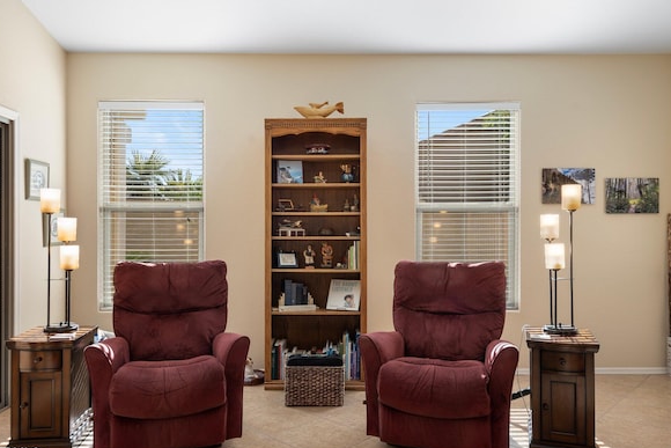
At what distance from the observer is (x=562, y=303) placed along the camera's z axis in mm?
4741

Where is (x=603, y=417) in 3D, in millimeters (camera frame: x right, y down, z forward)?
(1817, 1311, 3615)

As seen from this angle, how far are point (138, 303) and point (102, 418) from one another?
0.77 meters

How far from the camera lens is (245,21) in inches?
159

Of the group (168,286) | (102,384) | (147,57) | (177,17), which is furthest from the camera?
(147,57)

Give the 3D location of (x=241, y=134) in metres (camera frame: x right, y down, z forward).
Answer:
(-0.84, -0.79, 4.71)

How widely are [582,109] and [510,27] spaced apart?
1141mm

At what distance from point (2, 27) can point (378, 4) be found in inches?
102

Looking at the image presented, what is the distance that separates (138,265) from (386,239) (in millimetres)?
2193

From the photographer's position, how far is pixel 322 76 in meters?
4.74

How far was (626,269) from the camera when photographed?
15.6ft

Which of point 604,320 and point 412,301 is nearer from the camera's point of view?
point 412,301

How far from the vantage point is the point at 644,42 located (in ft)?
14.7

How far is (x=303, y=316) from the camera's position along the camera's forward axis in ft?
15.2

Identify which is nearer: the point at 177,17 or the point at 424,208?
the point at 177,17

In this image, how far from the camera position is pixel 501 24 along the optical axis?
4.13 meters

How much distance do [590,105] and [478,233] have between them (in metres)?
1.50

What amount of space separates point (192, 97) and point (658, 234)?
4.32 metres

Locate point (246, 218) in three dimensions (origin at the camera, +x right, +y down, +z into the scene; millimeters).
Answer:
(-791, -51, 4719)

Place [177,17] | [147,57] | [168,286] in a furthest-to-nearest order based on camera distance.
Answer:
1. [147,57]
2. [177,17]
3. [168,286]

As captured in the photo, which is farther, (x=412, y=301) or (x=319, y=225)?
(x=319, y=225)

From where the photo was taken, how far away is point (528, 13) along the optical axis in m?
3.91

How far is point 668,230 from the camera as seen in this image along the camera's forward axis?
15.5 ft
